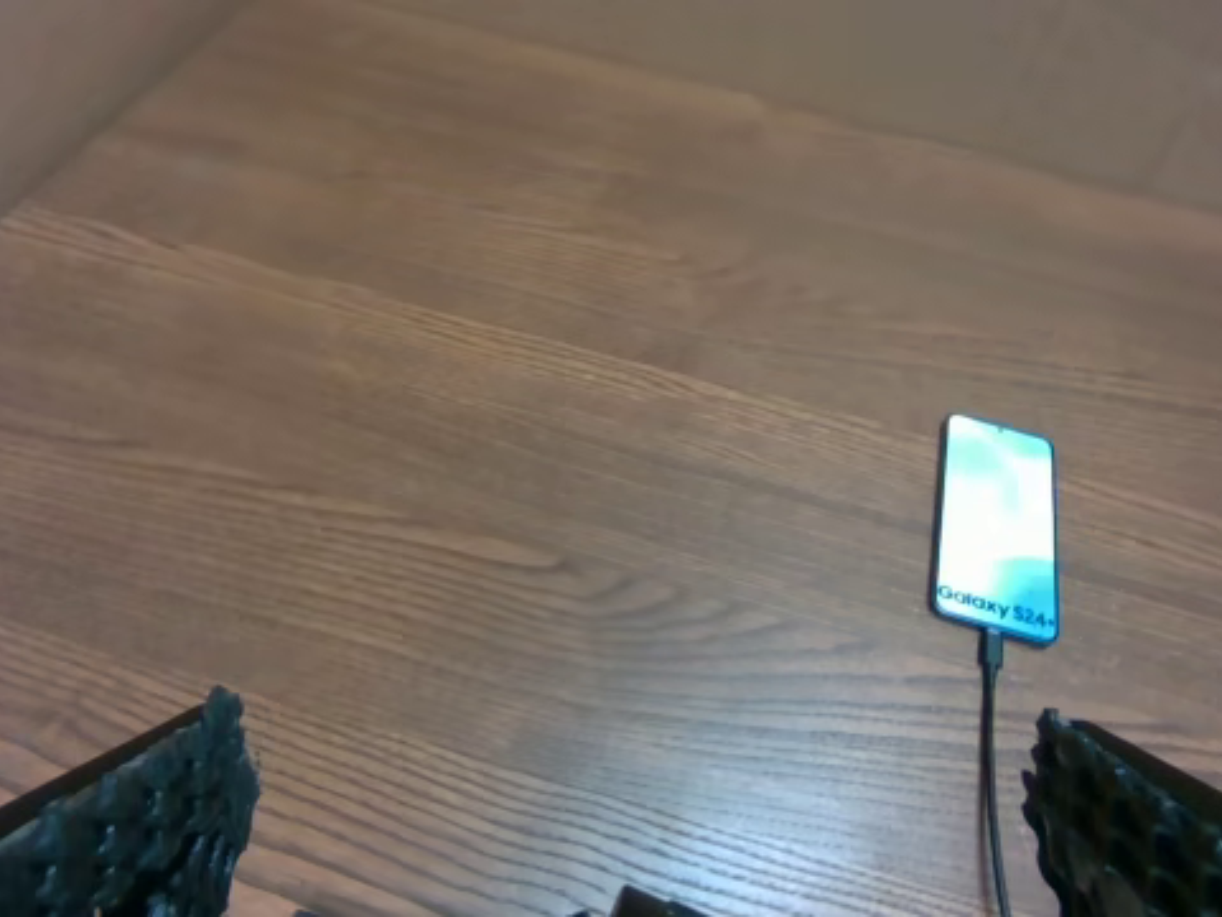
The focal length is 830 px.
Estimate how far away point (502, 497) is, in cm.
50.2
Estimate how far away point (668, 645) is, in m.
0.460
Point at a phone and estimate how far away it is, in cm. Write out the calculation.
Location: (994, 564)
Edges: (938, 529), (1055, 529)
Size in pixels = 1055 - 938 = 117 px
Physical size ≈ 7.8 cm
Distance from the camera = focal length · physical size / size in pixels = 830 · 7.8 / 117 = 55.3 cm
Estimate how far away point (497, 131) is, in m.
0.709
